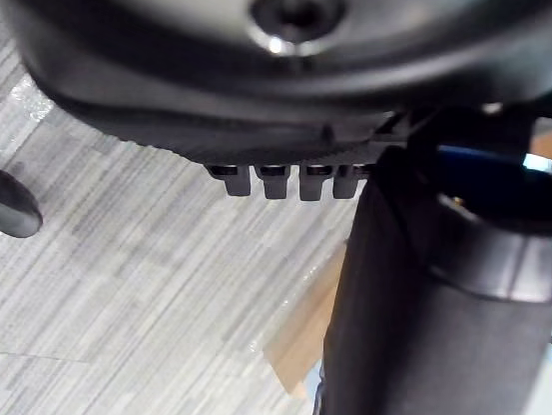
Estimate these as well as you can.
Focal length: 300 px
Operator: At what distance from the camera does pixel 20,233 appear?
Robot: 58.5 centimetres
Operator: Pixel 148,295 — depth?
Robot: 82.5 centimetres
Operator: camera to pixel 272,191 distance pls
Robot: 15.9 centimetres
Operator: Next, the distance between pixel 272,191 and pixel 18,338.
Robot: 84.0 centimetres
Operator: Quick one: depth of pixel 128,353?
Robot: 88.7 centimetres
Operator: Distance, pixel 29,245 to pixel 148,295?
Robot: 29.6 centimetres
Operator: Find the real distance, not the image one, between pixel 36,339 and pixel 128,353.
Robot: 24.5 centimetres
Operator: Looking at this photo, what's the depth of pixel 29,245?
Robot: 62.7 centimetres
